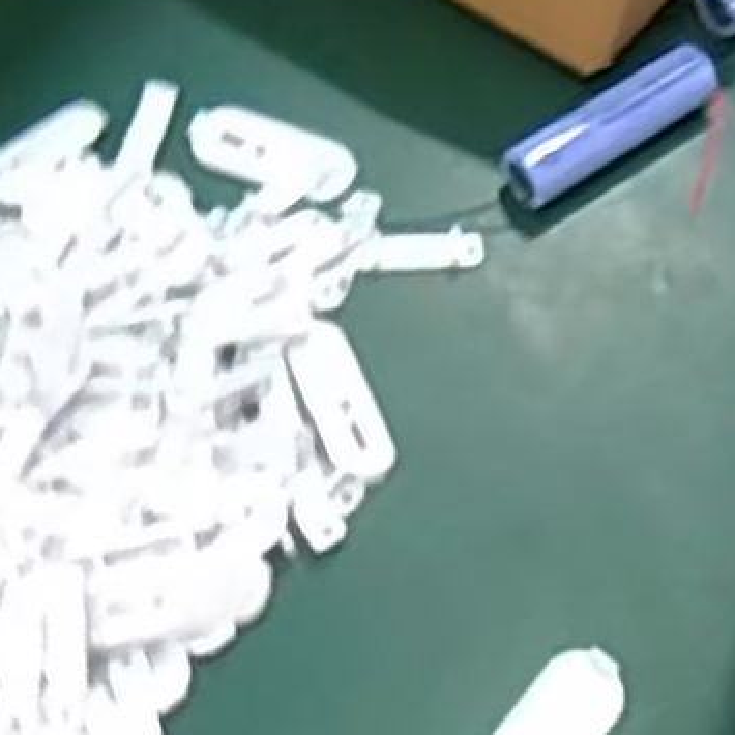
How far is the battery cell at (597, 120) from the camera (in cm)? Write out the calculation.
Edges: (507, 192), (713, 61)
True size ≈ 7.0 cm
Apparent size = √((713 - 507)² + (192 - 61)²) = 244 px
Focal length ≈ 1620 px
Distance = focal length · true size / apparent size = 1620 · 7.0 / 244 = 46.5 cm
